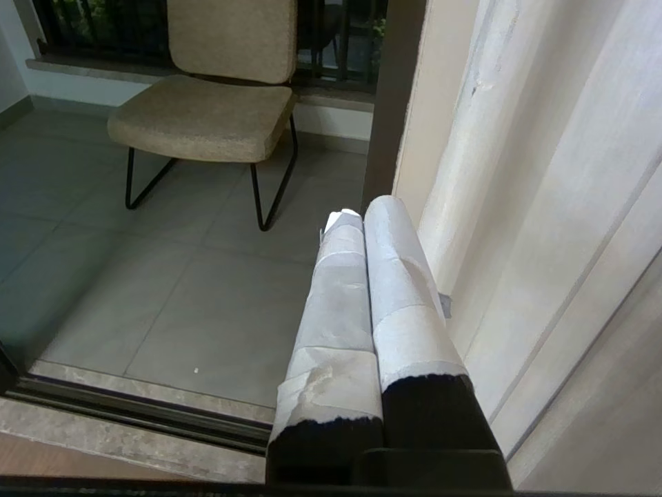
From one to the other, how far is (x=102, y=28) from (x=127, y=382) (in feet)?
5.743

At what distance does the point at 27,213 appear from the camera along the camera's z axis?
5.666 feet

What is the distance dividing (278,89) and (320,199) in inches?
18.67

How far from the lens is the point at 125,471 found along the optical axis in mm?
1064

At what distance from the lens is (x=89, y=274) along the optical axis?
1.525m

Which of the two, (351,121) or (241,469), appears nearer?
(241,469)

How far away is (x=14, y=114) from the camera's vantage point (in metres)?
2.174

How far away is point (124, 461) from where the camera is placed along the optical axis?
3.594 ft

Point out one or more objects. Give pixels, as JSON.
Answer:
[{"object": "curtain folds", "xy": [573, 207]}]

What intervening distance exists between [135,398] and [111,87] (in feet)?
5.431

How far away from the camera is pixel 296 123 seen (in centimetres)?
211.0

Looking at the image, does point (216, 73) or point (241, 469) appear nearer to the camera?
point (241, 469)

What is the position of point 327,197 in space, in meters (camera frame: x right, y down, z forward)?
(-0.017, -0.216, 1.890)

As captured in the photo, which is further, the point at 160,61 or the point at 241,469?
the point at 160,61

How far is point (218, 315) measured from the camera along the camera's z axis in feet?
4.632

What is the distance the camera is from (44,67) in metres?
2.141

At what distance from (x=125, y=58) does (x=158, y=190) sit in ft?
2.551

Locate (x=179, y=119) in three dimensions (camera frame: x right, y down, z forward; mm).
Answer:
(-538, -456, 1576)
